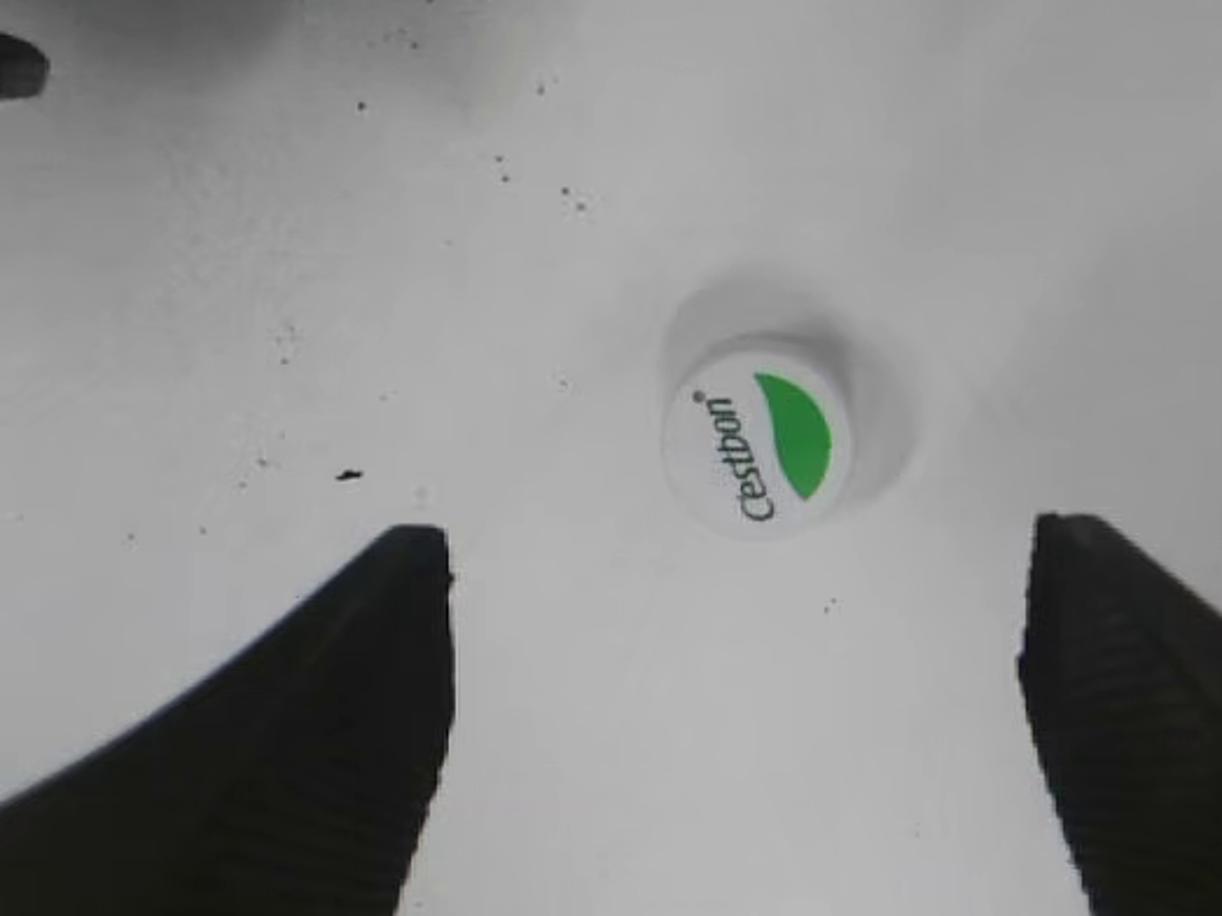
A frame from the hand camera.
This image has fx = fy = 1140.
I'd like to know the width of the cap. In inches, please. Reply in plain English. 1.2 inches or so.
